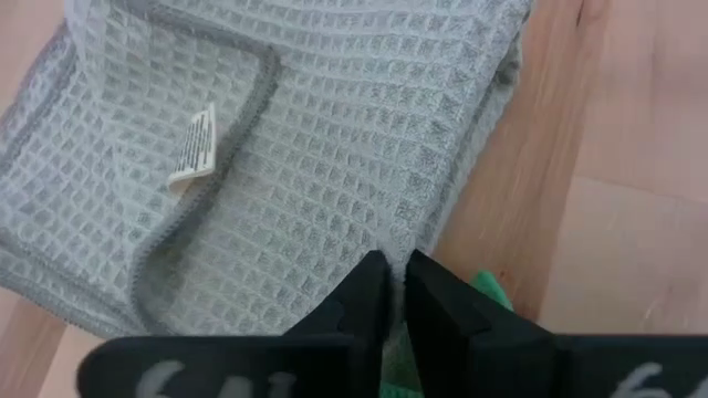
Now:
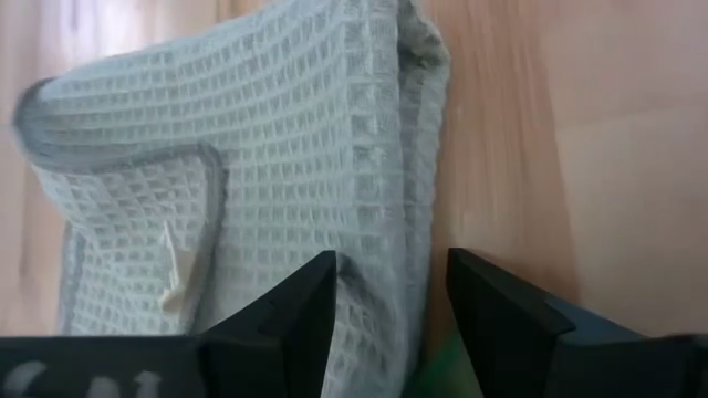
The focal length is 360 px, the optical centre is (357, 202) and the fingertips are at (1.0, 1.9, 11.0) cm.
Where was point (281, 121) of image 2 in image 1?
[349, 61]
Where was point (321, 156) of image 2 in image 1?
[373, 109]
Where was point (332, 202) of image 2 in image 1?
[373, 155]
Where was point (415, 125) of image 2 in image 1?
[475, 123]
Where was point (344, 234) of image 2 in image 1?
[377, 189]
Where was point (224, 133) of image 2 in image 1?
[286, 48]
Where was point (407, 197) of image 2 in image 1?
[449, 179]
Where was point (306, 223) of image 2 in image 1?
[340, 164]
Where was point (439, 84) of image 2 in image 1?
[503, 100]
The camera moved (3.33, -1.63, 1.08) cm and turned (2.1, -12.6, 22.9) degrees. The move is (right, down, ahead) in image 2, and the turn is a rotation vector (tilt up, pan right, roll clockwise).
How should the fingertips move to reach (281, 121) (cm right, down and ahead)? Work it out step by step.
Same point in image 1: (349, 61)
Lens distortion: small
With the camera's turn undone = (349, 61) rotated by (-2.1, 12.6, -22.9) degrees = (375, 74)
Disparity in x = 375 - 281 = 94 px
Pixels from centre = 375 - 357 = 18 px
Depth = (focal length * move right - pixels from centre * move ahead) / disparity = (360 * 3.33 - 18 * 1.08) / 94 = (1198.8 - 19.44) / 94 = 1179.36 / 94 = 12.5 cm
Right of the camera = (x - centre x) * depth / focal length = (281 - 357) * 12.5 / 360 = -2.6 cm
Down from the camera = (y - centre y) * depth / focal length = (121 - 202) * 12.5 / 360 = -2.8 cm
From the fingertips = (right, down, depth) - fingertips = (-2.6, -2.8, 12.5) - (1.0, 1.9, 11.0) = (-3.6, -4.7, 1.5) cm
Is that point where the fingertips would close? no
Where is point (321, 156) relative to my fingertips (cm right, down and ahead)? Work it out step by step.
Same point in image 1: (373, 109)
Lens distortion: small
With the camera's turn undone = (373, 109) rotated by (-2.1, 12.6, -22.9) degrees = (416, 106)
Disparity in x = 416 - 321 = 95 px
Pixels from centre = 416 - 357 = 59 px
Depth = (focal length * move right - pixels from centre * move ahead) / disparity = (360 * 3.33 - 59 * 1.08) / 95 = (1198.8 - 63.72) / 95 = 1135.08 / 95 = 11.9 cm
Right of the camera = (x - centre x) * depth / focal length = (321 - 357) * 11.9 / 360 = -1.2 cm
Down from the camera = (y - centre y) * depth / focal length = (156 - 202) * 11.9 / 360 = -1.5 cm
From the fingertips = (right, down, depth) - fingertips = (-1.2, -1.5, 11.9) - (1.0, 1.9, 11.0) = (-2.2, -3.4, 0.9) cm
Is that point where the fingertips would close? no
